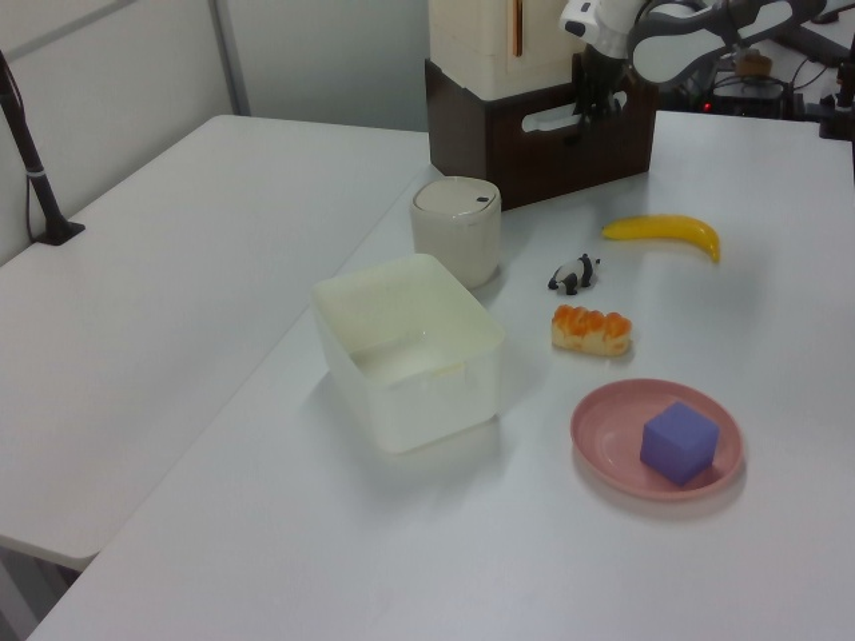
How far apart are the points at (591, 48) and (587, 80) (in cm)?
8.8
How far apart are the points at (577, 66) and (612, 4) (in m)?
0.193
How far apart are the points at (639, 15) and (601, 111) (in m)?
0.183
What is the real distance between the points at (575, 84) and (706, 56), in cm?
34.0
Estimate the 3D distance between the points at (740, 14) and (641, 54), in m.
0.134
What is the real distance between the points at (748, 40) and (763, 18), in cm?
3.4
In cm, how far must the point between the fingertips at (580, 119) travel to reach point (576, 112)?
1.3
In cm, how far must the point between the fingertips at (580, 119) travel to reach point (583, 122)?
2.3
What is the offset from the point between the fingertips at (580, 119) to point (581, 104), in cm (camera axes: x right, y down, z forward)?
-0.1, -2.1, -1.6
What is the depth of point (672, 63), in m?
1.074
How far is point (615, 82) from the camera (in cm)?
128.3
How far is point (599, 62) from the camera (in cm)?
125.1
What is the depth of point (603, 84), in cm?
129.1
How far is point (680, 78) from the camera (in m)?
1.096
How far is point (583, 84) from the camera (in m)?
1.340
